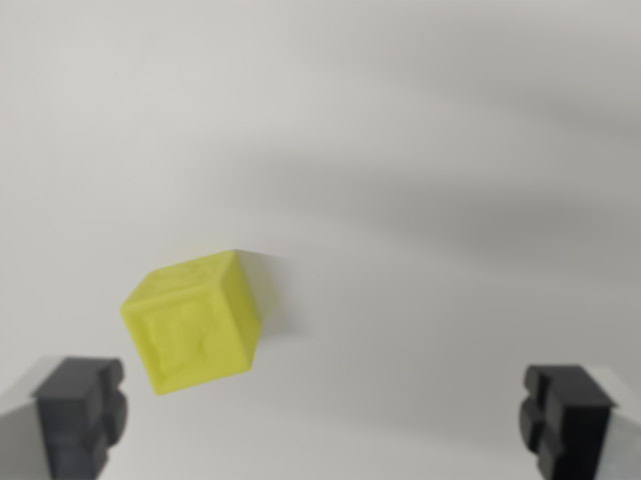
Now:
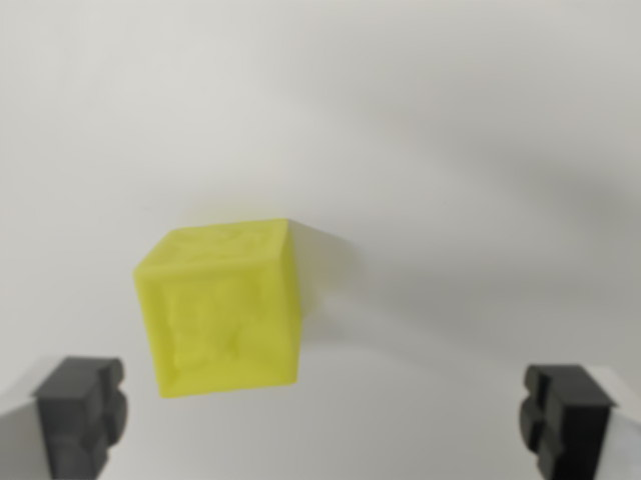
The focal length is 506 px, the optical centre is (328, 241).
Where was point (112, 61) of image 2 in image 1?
[85, 157]
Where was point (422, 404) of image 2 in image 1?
[367, 374]
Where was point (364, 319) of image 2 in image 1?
[308, 316]
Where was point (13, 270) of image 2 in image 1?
[39, 319]
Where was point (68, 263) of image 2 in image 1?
[78, 308]
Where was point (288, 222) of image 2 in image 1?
[236, 252]
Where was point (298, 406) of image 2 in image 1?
[272, 390]
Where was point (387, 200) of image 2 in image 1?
[306, 224]
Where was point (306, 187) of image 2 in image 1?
[244, 224]
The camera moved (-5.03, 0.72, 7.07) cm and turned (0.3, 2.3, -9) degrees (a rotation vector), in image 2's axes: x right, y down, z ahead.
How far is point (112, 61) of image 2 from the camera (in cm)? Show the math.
Match in image 1: (85, 157)
Lens distortion: small
Corrected for the turn = (85, 157) rotated by (-0.3, -2.3, 9) degrees = (76, 119)
Parallax in y = 119 - 61 = 58 px
Pixels from centre = 119 - 241 = -122 px
Depth = (focal length * move down - pixels from centre * move ahead) / parallax = (506 * 0.72 - (-122) * 7.07) / 58 = (364.32 - (-862.54)) / 58 = 1226.86 / 58 = 21.2 cm
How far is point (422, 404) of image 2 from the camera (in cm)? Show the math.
Match in image 1: (367, 374)
Lens distortion: small
Corrected for the turn = (367, 374) rotated by (-0.3, -2.3, 9) degrees = (325, 380)
Parallax in x = 325 - 422 = -97 px
Pixels from centre = 325 - 328 = -3 px
Depth = (focal length * move right - pixels from centre * move ahead) / parallax = (506 * (-5.03) - (-3) * 7.07) / (-97) = (-2545.18 - (-21.21)) / (-97) = -2523.97 / (-97) = 26.0 cm
